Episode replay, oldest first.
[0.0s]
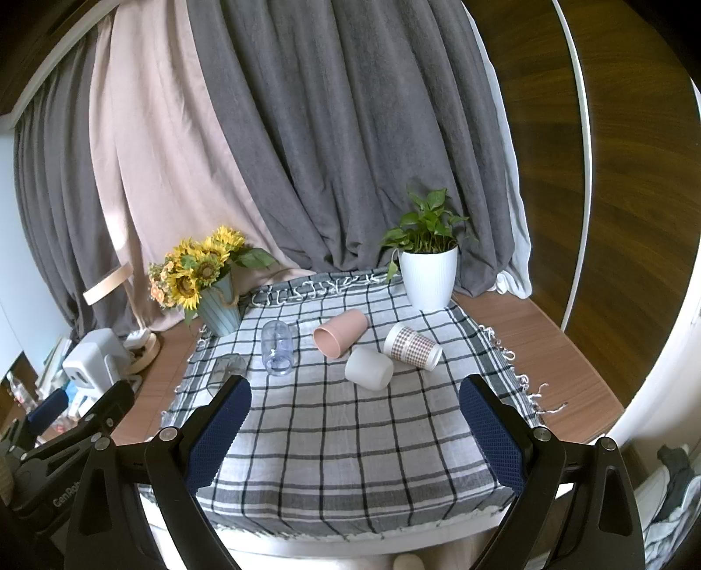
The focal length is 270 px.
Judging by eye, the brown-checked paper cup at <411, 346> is 459 millimetres from the camera.
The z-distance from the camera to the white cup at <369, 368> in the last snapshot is 431 millimetres.
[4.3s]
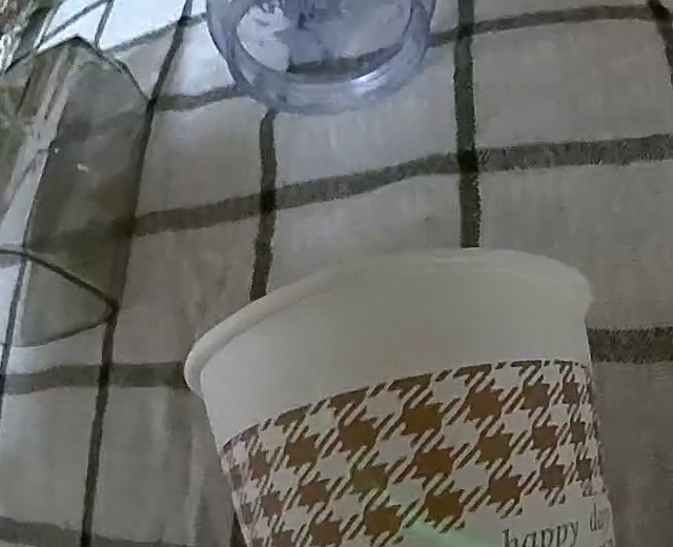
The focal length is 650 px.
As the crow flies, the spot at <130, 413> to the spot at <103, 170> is 80 millimetres.
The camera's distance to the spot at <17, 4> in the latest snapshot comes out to 393 millimetres.
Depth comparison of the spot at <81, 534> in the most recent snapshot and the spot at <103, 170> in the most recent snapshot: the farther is the spot at <103, 170> in the most recent snapshot.
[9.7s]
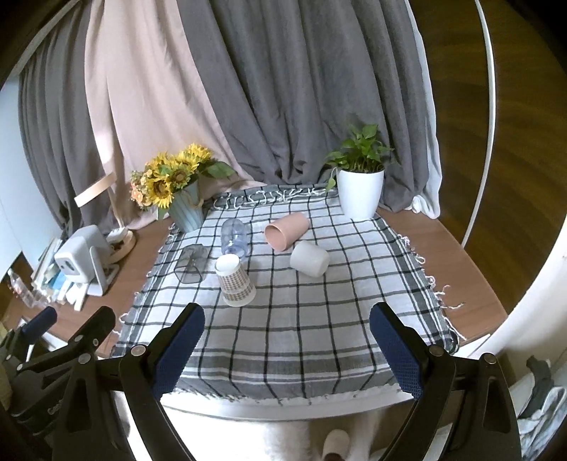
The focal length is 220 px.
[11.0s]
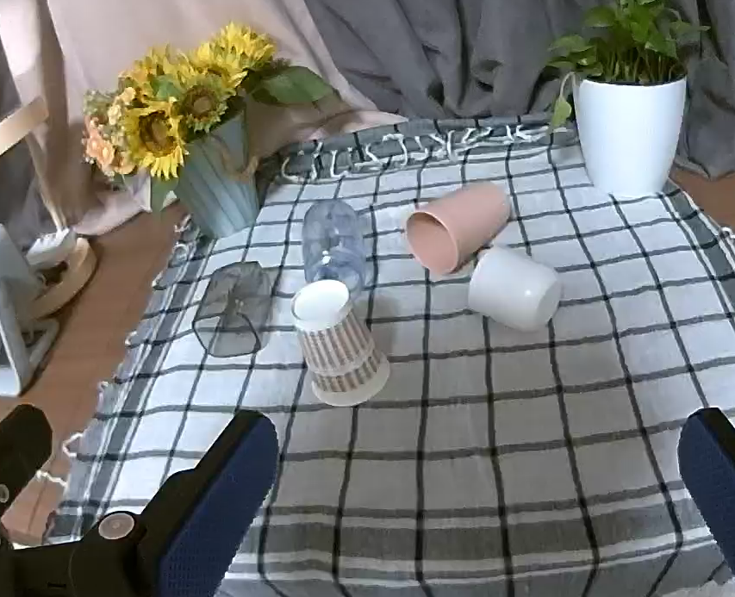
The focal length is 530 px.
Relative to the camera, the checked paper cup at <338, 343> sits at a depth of 420 millimetres.
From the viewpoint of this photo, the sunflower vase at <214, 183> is 674 millimetres away.
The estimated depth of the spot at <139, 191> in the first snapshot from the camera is 529 millimetres.
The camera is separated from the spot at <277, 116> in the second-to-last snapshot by 591 millimetres.
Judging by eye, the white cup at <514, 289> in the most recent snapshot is 437 millimetres from the camera.
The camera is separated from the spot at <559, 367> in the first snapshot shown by 398 millimetres.
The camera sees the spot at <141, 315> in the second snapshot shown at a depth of 199 millimetres.
